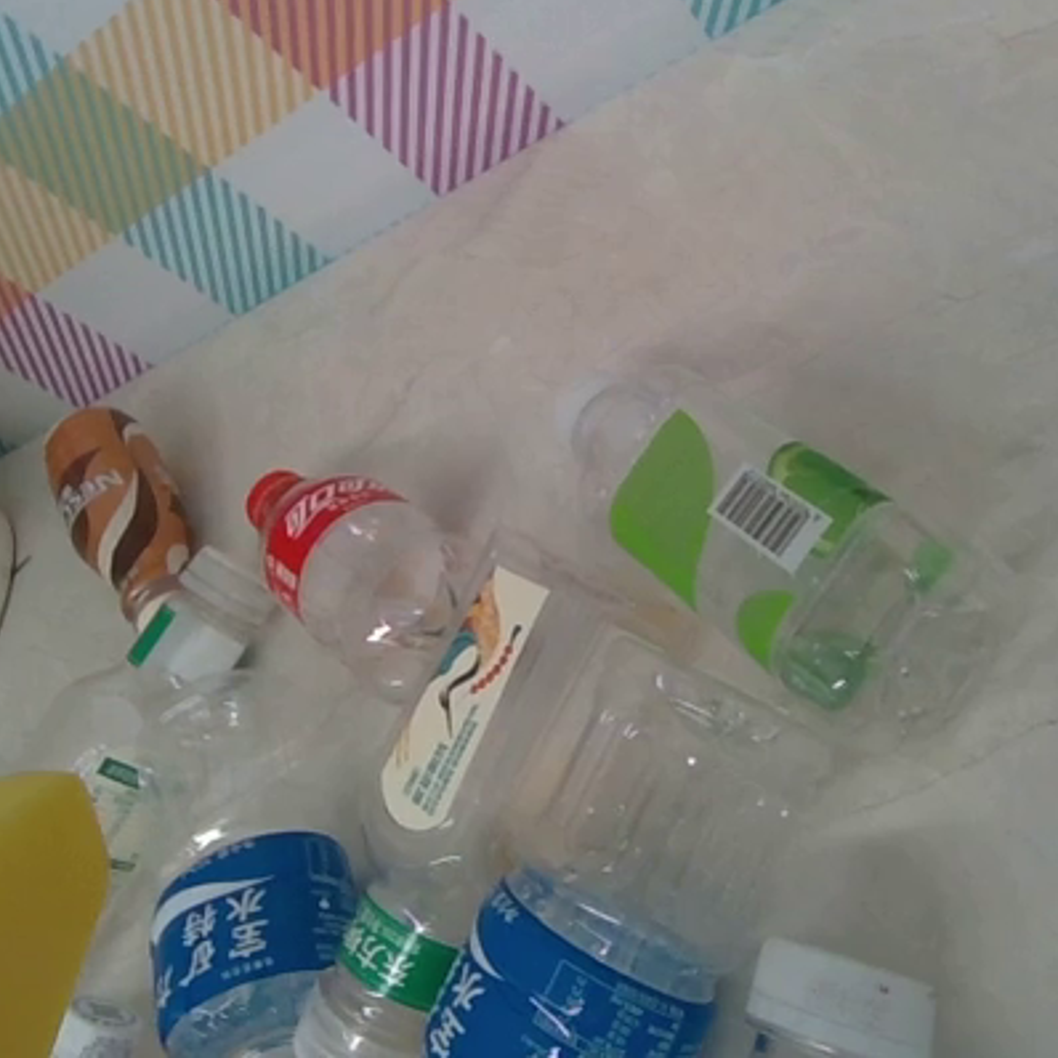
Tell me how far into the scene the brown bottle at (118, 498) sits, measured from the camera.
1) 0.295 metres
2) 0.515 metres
2) 0.515 metres
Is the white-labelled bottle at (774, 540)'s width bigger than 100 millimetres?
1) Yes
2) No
2) No
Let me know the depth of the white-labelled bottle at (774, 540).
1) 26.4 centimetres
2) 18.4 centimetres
1) 26.4 centimetres
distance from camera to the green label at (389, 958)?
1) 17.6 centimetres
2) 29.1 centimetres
2) 29.1 centimetres
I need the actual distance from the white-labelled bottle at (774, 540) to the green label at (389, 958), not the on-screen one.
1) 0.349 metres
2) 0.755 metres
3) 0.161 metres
3) 0.161 metres
